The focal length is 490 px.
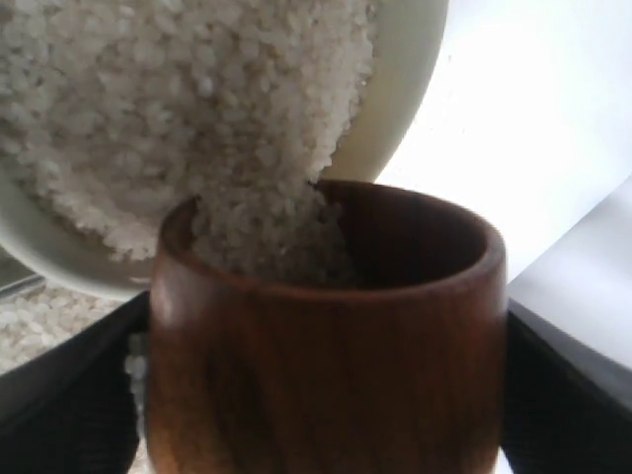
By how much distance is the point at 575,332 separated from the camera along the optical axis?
0.565 metres

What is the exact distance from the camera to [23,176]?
107 mm

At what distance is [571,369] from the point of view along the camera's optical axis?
79 mm

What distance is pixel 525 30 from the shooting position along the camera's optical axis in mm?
285

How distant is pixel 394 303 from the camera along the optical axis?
70 millimetres

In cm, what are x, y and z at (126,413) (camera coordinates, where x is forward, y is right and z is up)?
(9.3, -3.5, -3.7)

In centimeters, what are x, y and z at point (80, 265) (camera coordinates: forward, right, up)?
(11.8, -5.6, -1.1)

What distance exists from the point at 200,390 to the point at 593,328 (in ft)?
1.966

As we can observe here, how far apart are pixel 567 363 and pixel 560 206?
0.518 meters

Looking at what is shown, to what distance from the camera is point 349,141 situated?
0.567 ft

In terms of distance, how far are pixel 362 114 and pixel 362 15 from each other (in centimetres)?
3.3

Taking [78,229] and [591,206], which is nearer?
[78,229]

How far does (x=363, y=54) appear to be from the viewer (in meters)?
0.156

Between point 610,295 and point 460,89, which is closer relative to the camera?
point 460,89

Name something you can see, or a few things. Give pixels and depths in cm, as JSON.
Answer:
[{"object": "cup", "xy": [327, 327], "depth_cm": 6.8}]

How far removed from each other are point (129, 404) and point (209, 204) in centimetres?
4.5

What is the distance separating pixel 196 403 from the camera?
0.077 m

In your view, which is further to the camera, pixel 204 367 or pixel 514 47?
pixel 514 47
